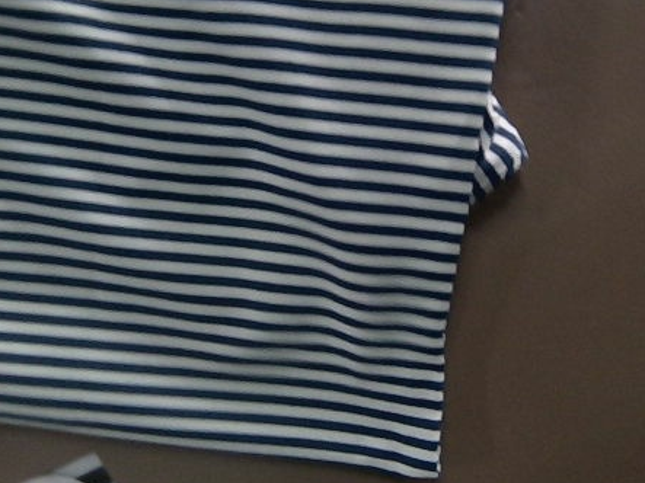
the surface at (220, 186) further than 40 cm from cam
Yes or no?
No.
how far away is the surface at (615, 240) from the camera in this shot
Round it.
23 cm.
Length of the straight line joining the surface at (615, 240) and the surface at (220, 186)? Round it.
14 cm.
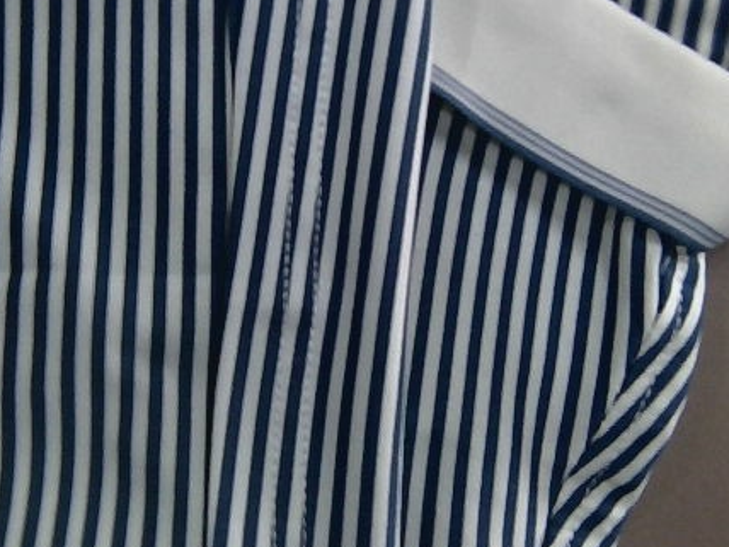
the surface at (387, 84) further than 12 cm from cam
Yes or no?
Yes.
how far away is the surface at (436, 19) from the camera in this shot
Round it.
18 cm.
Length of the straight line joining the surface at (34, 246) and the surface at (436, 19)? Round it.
10 cm.
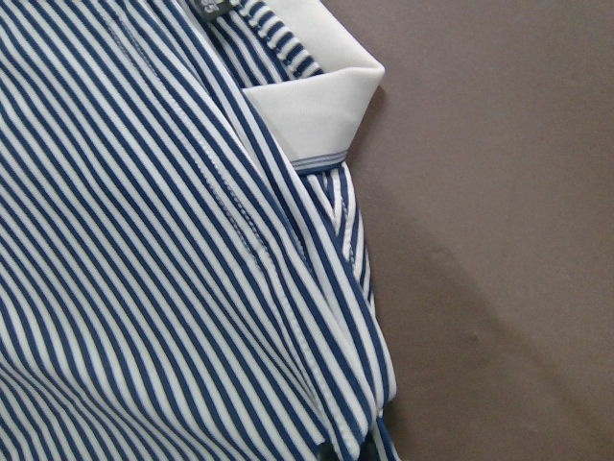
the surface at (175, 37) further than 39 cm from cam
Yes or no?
No.
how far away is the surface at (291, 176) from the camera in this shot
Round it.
18 cm.
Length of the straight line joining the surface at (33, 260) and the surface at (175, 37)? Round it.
12 cm.
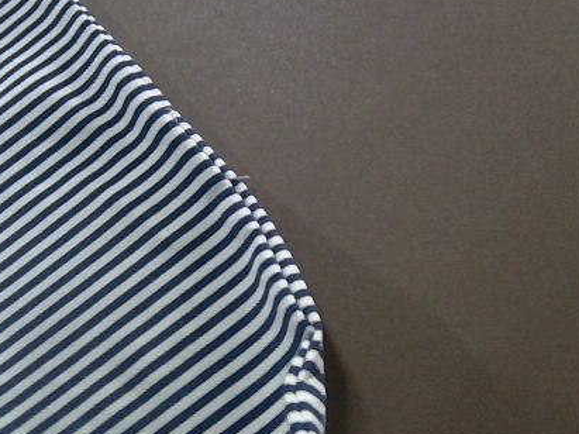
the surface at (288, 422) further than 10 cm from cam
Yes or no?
Yes.
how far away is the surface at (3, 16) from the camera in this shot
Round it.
26 cm.
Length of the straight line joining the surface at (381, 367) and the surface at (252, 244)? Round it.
6 cm.
